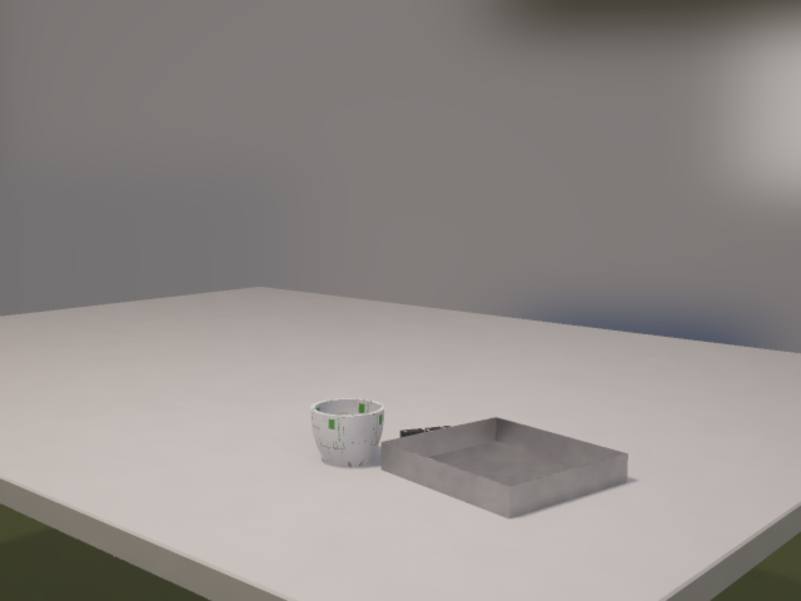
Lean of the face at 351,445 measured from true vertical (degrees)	15 deg
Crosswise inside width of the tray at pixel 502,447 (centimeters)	16 centimeters
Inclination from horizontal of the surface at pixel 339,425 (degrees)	87 deg
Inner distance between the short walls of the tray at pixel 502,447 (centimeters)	18 centimeters
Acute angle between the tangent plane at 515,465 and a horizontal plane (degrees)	0 deg
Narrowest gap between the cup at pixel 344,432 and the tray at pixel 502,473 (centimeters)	1 centimeter
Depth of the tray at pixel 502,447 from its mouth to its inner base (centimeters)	3 centimeters
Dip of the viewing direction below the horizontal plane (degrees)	8 deg
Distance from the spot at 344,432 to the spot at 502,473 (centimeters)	16 centimeters
